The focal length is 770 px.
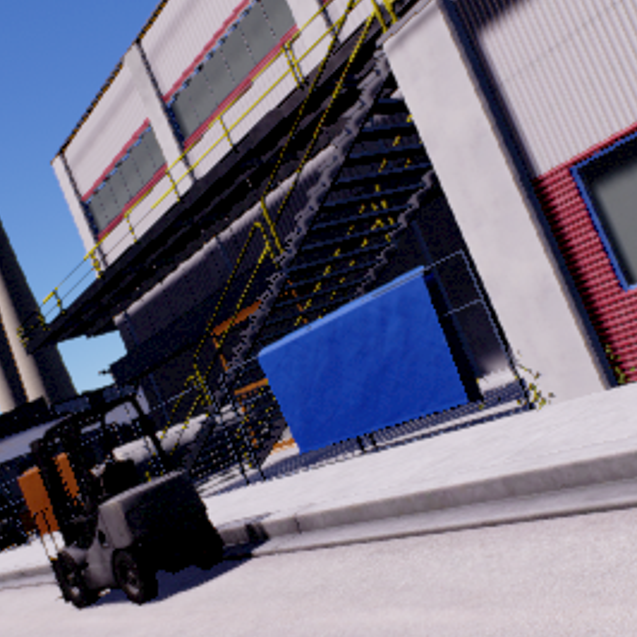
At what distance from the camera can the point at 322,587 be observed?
19.2 feet

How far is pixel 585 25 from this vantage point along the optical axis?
8.41 meters

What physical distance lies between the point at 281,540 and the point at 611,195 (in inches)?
205

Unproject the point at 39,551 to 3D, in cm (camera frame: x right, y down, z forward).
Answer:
(-717, 598, 1869)

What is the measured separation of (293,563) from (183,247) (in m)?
21.8

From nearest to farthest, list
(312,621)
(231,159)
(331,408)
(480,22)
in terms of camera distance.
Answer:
(312,621) → (480,22) → (331,408) → (231,159)

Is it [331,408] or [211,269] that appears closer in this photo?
[331,408]

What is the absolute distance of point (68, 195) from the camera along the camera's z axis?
33393 millimetres

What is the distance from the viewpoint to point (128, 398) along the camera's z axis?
29.0ft

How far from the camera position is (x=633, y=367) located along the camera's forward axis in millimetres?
8843

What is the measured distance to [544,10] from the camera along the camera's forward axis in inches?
341

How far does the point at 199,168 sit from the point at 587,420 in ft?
70.5

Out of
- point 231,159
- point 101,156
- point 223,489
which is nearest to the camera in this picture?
point 223,489

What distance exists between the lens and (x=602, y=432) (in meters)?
6.30

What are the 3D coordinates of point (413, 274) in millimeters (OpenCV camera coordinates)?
(1235, -571, 10643)

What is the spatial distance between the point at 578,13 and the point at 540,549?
5.98m

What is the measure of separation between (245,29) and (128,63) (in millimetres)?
6255

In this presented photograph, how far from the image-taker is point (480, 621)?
4.00m

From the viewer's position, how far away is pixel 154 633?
647 cm

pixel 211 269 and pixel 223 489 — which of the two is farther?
pixel 211 269

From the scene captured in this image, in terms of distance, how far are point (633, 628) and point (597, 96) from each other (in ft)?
21.4

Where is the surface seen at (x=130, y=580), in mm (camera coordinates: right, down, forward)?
(-2073, 2868, 8039)
